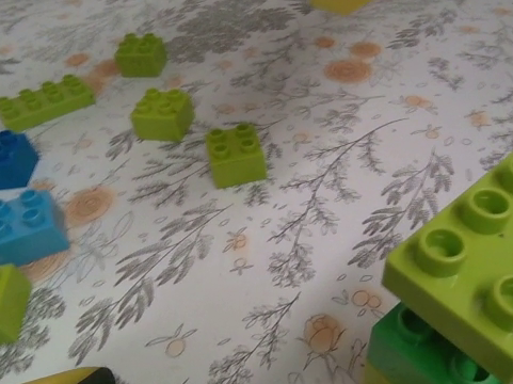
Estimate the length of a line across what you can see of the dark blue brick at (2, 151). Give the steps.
Actual size ≈ 3.8 cm
Opposite edges: (2, 131), (2, 189)
Apparent size = 189 - 131 = 58 px
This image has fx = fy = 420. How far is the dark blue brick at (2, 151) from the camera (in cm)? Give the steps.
Depth = focal length · actual size / apparent size = 420 · 3.8 / 58 = 27.5 cm
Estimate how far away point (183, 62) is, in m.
0.358
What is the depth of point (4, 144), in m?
0.256
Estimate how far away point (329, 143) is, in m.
0.278
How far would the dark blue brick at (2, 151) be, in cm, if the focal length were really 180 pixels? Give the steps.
Depth = focal length · actual size / apparent size = 180 · 3.8 / 58 = 11.8 cm
